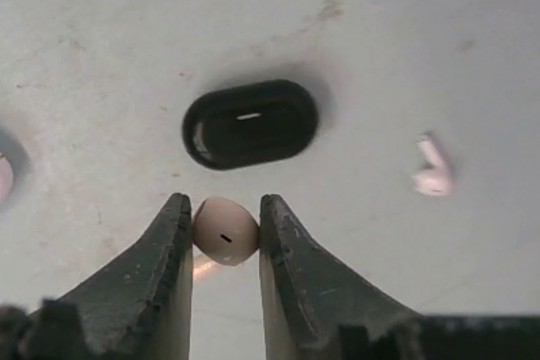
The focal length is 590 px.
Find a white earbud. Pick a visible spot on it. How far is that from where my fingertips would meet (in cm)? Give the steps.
Where the fingertips would meet: at (225, 204), depth ≈ 14.9 cm
White earbud: at (433, 177), depth ≈ 30.3 cm
Ahead = object depth − fingertip depth = 30.3 − 14.9 = 15.4 cm
Right of the fingertips ≈ 10.7 cm
Down from the fingertips ≈ 0.5 cm
Distance = √(ahead² + right² + down²) = √(15.4² + 10.7² + 0.5²) = 18.8 cm
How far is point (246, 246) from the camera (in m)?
0.15
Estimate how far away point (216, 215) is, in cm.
14.9
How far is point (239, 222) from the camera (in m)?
0.15
